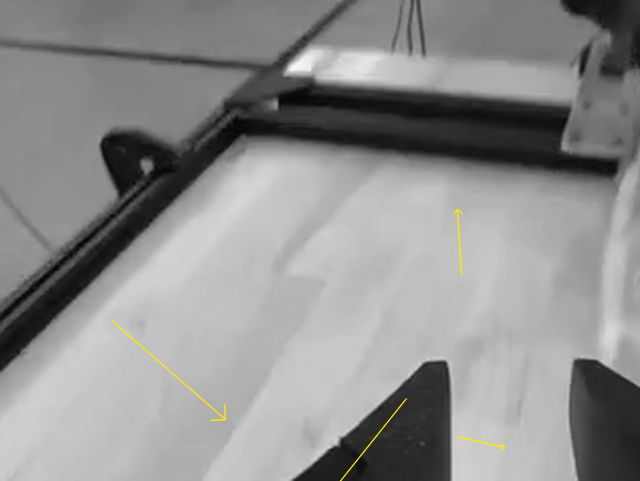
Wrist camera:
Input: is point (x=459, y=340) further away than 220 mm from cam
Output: Yes.
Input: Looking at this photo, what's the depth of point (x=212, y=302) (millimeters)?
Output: 428
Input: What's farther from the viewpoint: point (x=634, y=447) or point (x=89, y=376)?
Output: point (x=89, y=376)
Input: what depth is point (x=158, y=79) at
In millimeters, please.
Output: 2845
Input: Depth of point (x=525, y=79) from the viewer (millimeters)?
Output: 585
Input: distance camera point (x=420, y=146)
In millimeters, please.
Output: 516
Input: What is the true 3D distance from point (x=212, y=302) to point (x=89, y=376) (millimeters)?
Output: 80
